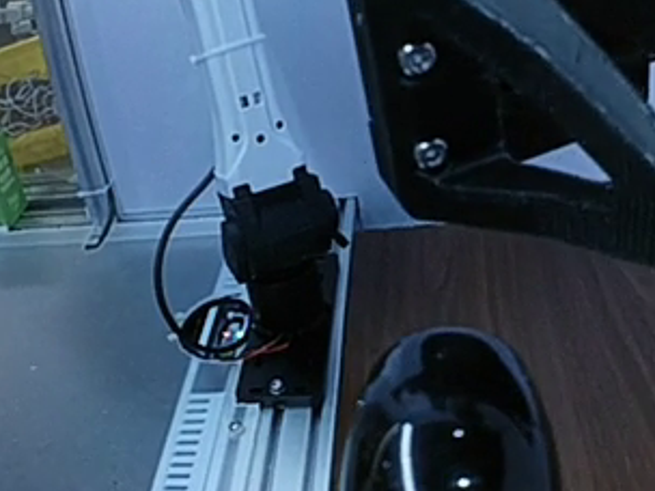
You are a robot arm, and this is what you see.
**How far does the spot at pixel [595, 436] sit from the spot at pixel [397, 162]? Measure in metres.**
0.406 m

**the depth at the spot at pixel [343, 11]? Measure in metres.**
0.693 m

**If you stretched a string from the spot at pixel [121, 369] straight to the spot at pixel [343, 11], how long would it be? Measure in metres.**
0.396 m

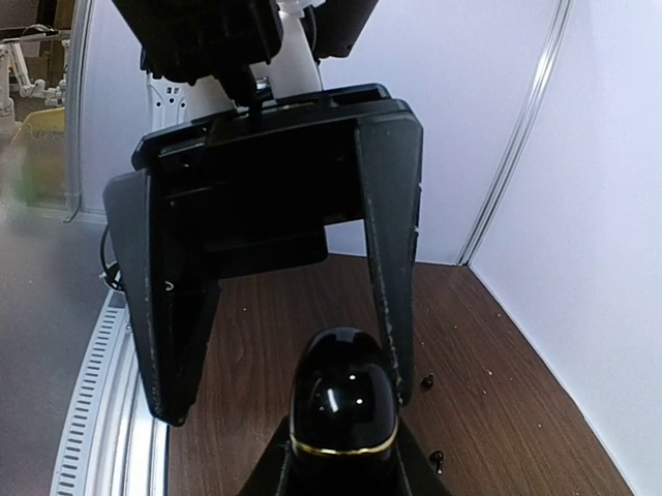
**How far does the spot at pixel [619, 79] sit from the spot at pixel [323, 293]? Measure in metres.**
0.773 m

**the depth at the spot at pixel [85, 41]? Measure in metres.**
0.466 m

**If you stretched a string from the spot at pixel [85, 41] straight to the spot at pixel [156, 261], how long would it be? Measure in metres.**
0.683 m

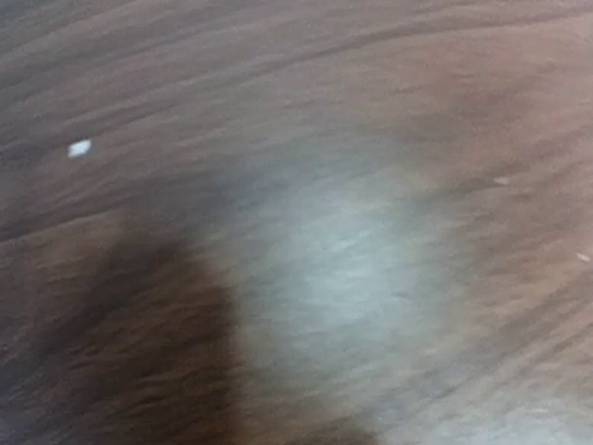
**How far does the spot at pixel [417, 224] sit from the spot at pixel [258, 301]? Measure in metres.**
0.037 m

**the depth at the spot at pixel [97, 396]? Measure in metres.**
0.093 m

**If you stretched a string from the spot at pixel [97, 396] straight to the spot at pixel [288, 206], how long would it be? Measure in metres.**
0.055 m

